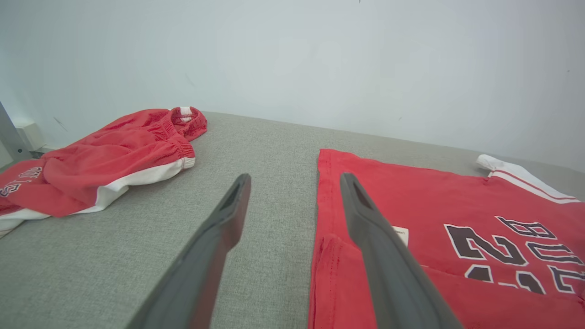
Query: dist the surface at (x=485, y=257) to the surface at (x=431, y=188)? Roughly is fine.
Result: 11cm
Query: Work out how far the surface at (x=284, y=34) is from the camera's viewpoint. Roughly is fine.
Result: 52cm
Query: How far do you reckon the surface at (x=536, y=115) is from the surface at (x=284, y=34)? Roughly is fine.
Result: 72cm
Query: How far does the surface at (x=536, y=115) lie from the point of view of this shot? Roughly is fine.
Result: 58cm
Query: Measure the surface at (x=273, y=181) to the surface at (x=282, y=150), straight line. Roughly is fine.
Result: 8cm
Query: What's the distance to the surface at (x=273, y=181) from the camera position? Roughly is fine.
Result: 28cm
Query: the camera and the surface at (x=282, y=150) more than 15cm apart?
Result: Yes
